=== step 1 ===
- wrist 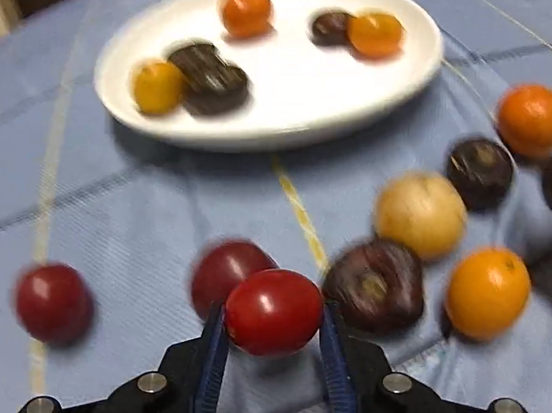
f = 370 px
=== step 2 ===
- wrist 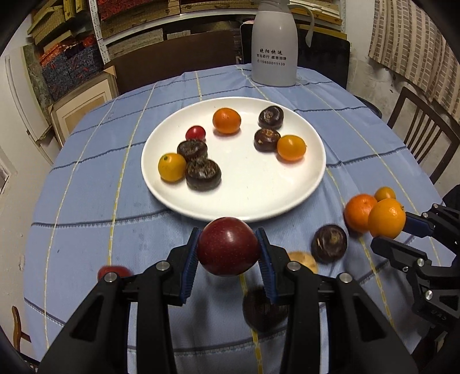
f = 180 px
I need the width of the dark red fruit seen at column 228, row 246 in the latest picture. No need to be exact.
Roughly 35 mm.
